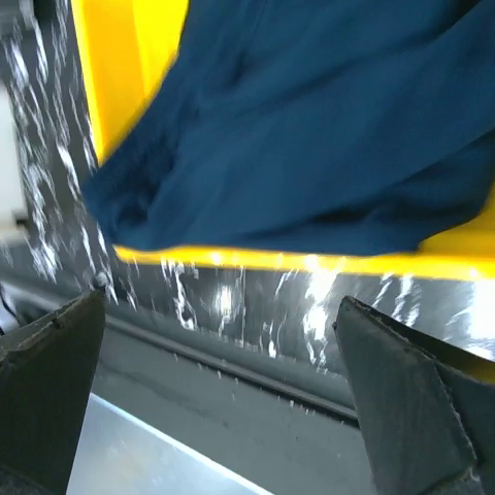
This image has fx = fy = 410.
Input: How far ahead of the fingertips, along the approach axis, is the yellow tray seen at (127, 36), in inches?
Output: 12.5
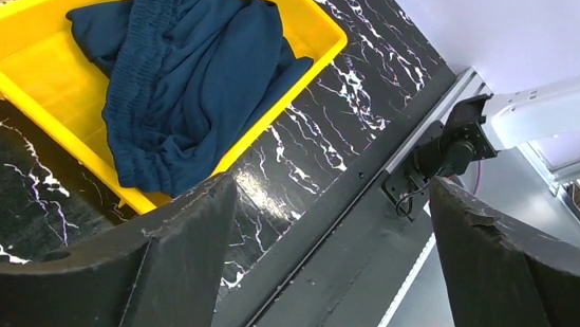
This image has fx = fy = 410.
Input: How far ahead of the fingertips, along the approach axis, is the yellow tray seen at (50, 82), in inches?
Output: 8.8
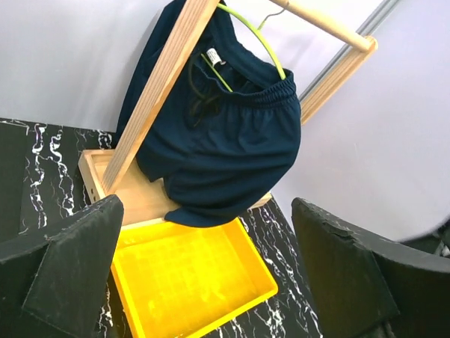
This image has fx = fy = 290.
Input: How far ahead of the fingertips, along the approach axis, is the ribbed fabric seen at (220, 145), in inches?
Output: 12.8
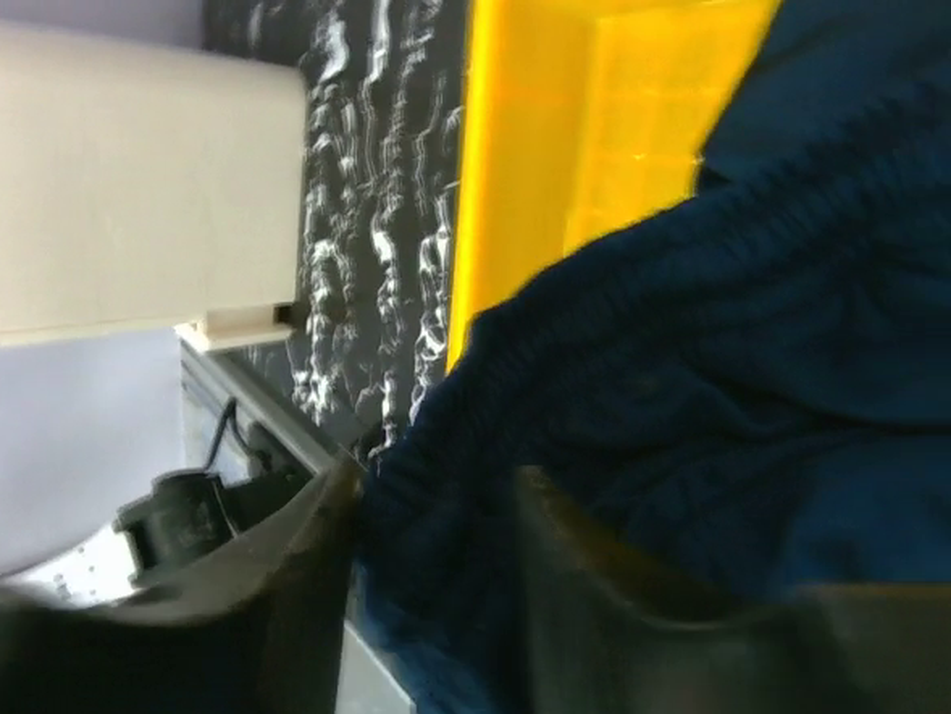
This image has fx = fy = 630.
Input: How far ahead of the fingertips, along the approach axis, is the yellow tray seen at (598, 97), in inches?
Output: 7.9
